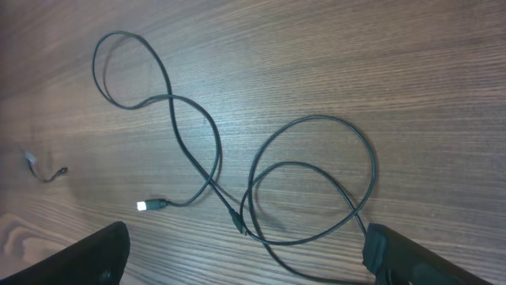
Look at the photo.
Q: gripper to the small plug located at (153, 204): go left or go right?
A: Left.
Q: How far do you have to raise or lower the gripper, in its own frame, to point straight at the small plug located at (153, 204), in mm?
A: Down: 165 millimeters.
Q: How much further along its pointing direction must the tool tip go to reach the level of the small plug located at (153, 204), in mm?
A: 227 millimeters.
